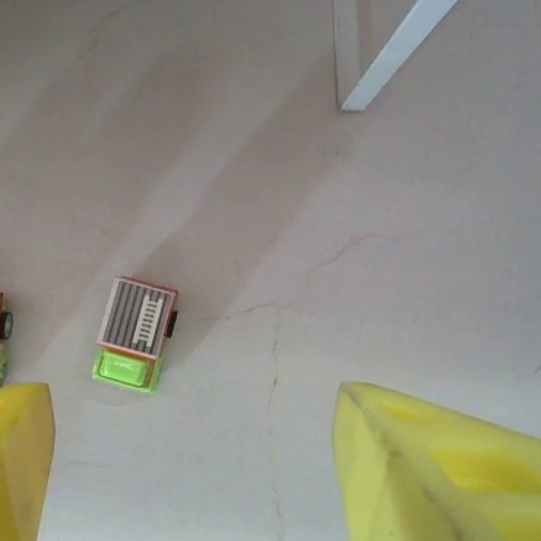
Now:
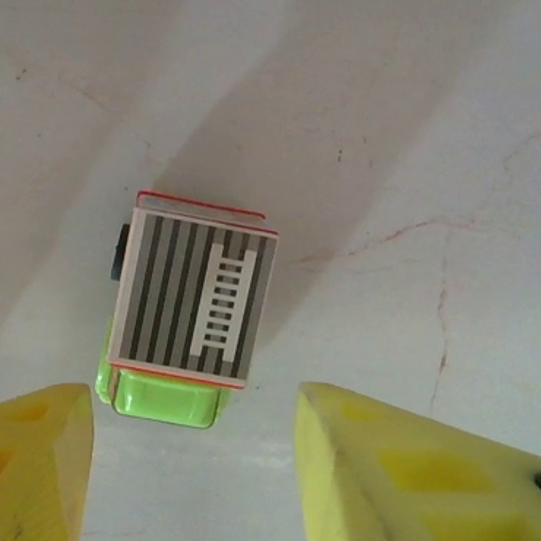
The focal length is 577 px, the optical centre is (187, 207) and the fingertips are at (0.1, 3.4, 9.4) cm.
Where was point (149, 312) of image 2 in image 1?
[116, 322]
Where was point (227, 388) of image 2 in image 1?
[149, 360]
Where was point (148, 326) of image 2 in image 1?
[115, 329]
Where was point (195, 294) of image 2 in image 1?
[136, 316]
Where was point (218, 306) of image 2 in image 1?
[145, 321]
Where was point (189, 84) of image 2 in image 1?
[150, 230]
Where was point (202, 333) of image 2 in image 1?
[138, 333]
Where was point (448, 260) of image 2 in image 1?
[277, 325]
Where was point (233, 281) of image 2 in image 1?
[152, 311]
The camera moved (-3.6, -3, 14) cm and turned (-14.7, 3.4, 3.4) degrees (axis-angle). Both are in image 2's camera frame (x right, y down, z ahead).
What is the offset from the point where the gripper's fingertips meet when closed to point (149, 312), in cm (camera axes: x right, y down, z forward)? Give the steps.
Same point in image 1: (116, 322)
Lens distortion: small
Corrected for the turn = (116, 322) rotated by (14.7, -3.4, -3.4) degrees = (85, 178)
Parallax in y = 178 - 312 = -134 px
Pixels from centre = 178 - 207 = -29 px
Depth = (focal length · move down - pixels from centre · move ahead) / parallax = (577 · (-3) - (-29) · 14) / (-134) = (-1731 - (-406)) / (-134) = -1325 / (-134) = 9.9 cm
Right of the camera = (x - centre x) · depth / focal length = (149 - 187) · 9.9 / 577 = -0.7 cm
Down from the camera = (y - centre y) · depth / focal length = (312 - 207) · 9.9 / 577 = 1.8 cm
From the fingertips = (right, down, depth) - fingertips = (-0.7, 1.8, 9.9) - (0.1, 3.4, 9.4) = (-0.8, -1.6, 0.5) cm
Between the fingers? maybe
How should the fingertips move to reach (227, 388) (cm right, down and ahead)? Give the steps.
Same point in image 1: (149, 360)
Lens distortion: small
Corrected for the turn = (149, 360) rotated by (14.7, -3.4, -3.4) degrees = (121, 212)
Parallax in y = 212 - 388 = -176 px
Pixels from centre = 212 - 207 = 5 px
Depth = (focal length · move down - pixels from centre · move ahead) / parallax = (577 · (-3) - 5 · 14) / (-176) = (-1731 - 70) / (-176) = -1801 / (-176) = 10.2 cm
Right of the camera = (x - centre x) · depth / focal length = (227 - 187) · 10.2 / 577 = 0.7 cm
Down from the camera = (y - centre y) · depth / focal length = (388 - 207) · 10.2 / 577 = 3.2 cm
From the fingertips = (right, down, depth) - fingertips = (0.7, 3.2, 10.2) - (0.1, 3.4, 9.4) = (0.6, -0.2, 0.8) cm
Between the fingers? maybe
